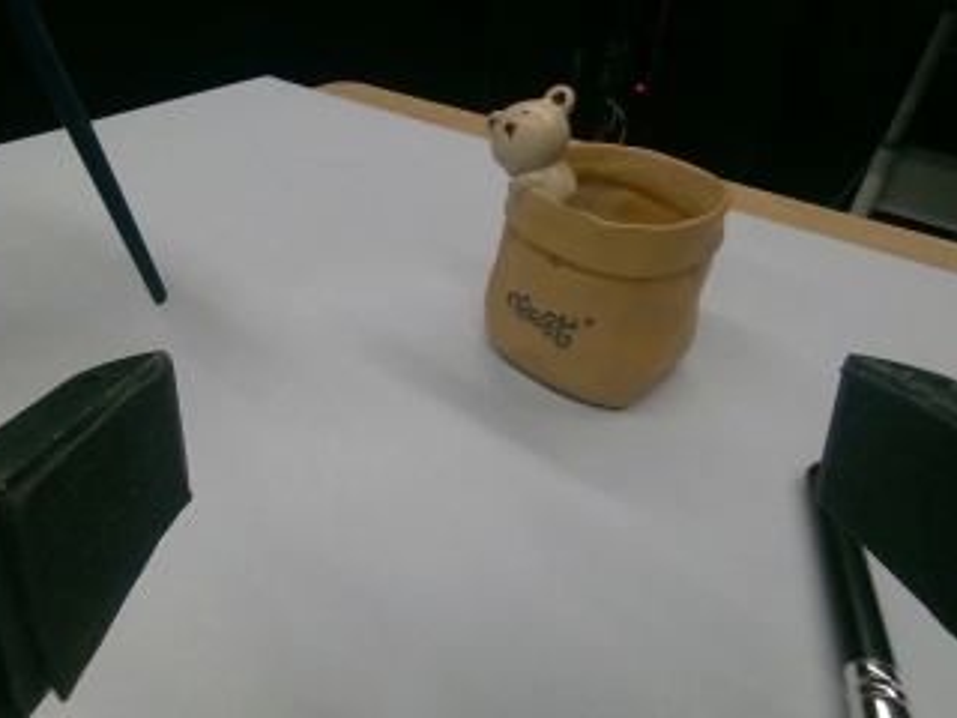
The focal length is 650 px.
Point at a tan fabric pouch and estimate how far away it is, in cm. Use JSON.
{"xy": [605, 258], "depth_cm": 21.2}
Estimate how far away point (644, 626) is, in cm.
17.9
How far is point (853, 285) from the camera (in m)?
0.323
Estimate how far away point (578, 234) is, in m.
0.214
